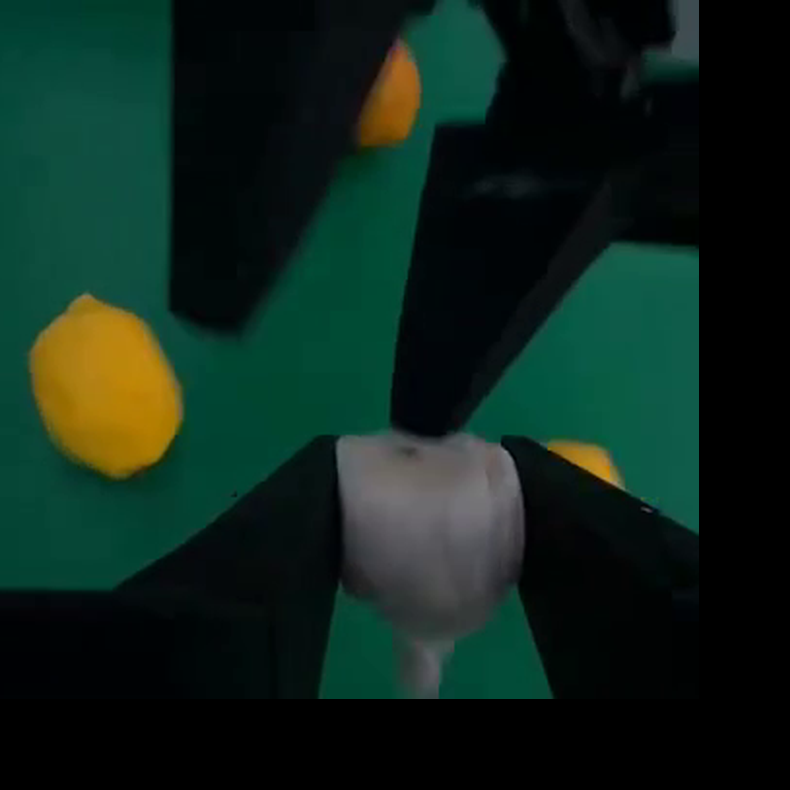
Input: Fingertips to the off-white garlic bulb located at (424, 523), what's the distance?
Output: 0.023 metres
